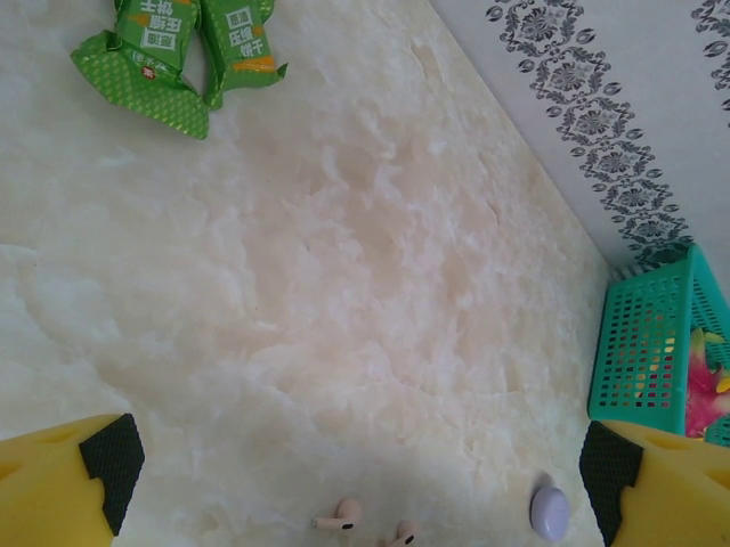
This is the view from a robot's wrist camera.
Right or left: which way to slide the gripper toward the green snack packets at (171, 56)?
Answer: left
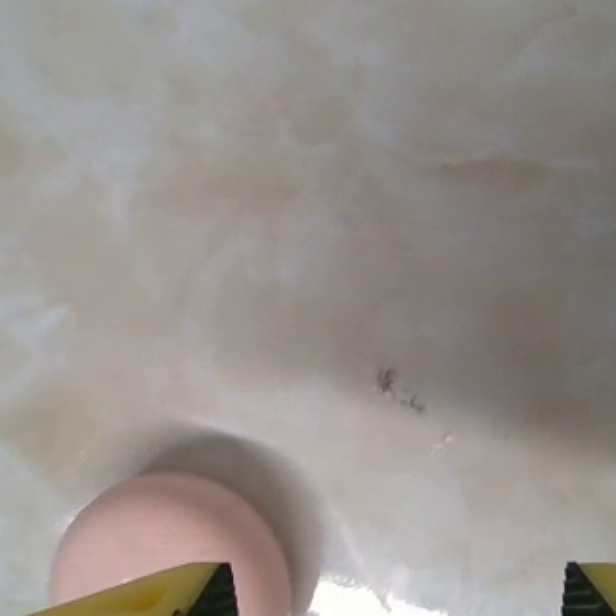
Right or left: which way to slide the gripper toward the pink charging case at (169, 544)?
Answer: left
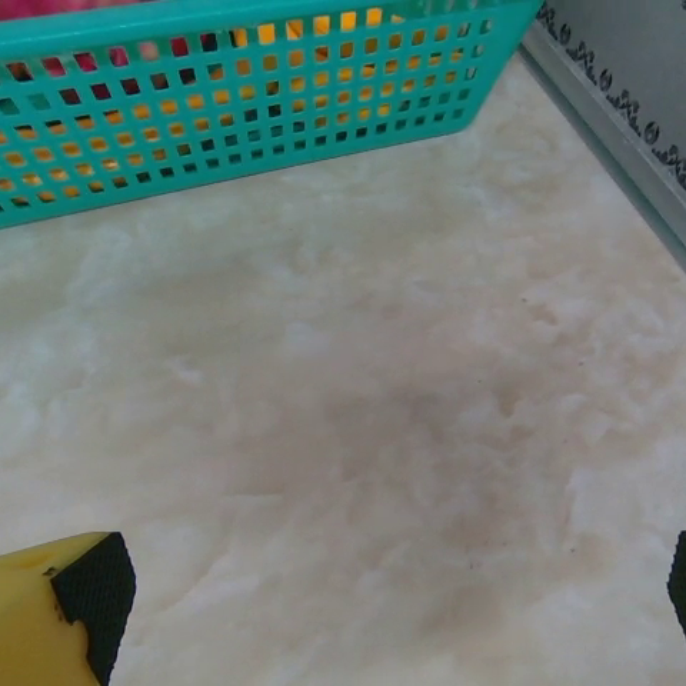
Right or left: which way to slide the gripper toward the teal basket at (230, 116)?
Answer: left
